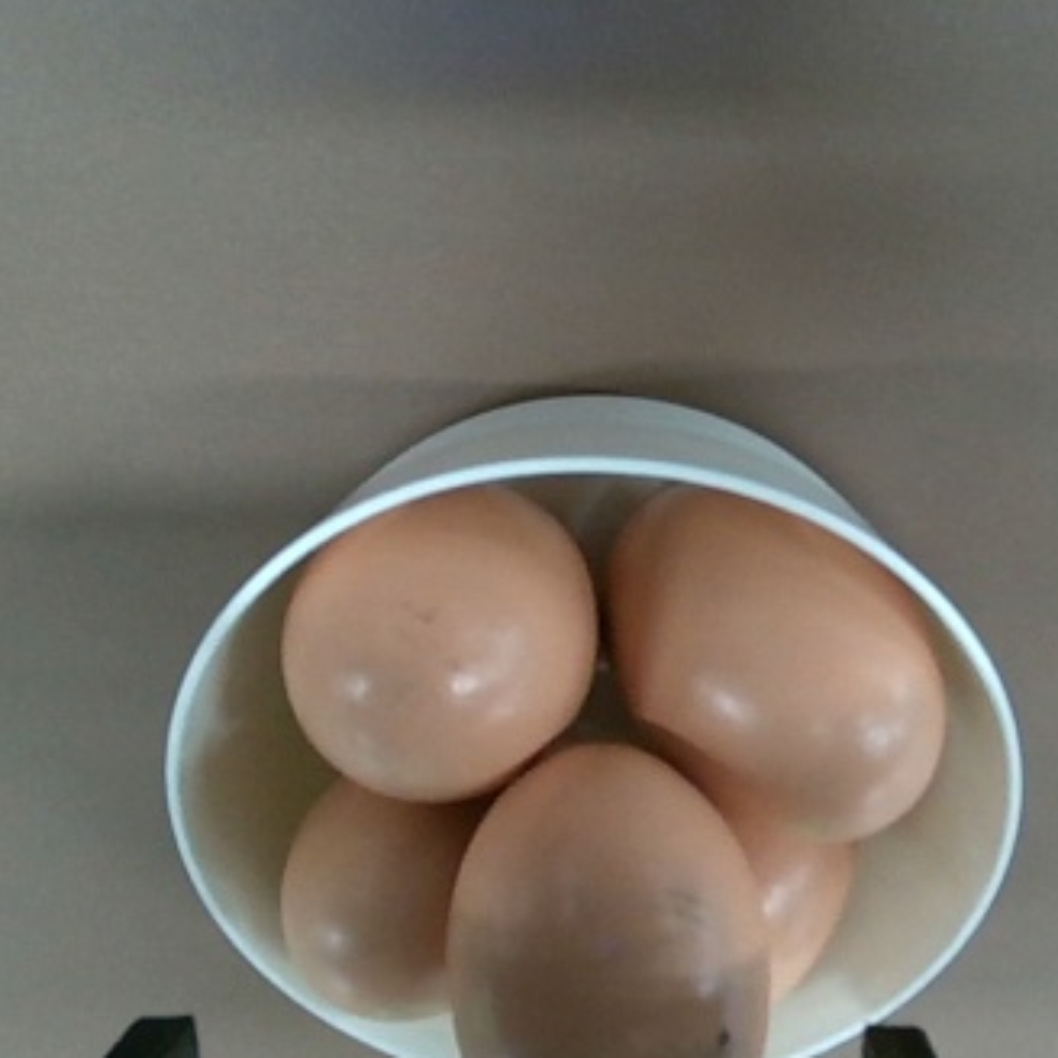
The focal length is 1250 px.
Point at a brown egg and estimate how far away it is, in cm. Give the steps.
Pixel: (440, 627)
Edge pixels: (290, 700), (593, 599)
Apparent size = sqrt((593 - 290)^2 + (700 - 599)^2) = 319 px
Real size ≈ 4.3 cm
Depth = focal length * real size / apparent size = 1250 * 4.3 / 319 = 16.8 cm
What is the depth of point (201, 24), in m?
0.162
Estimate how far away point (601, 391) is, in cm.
19.1
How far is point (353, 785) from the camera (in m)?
0.189
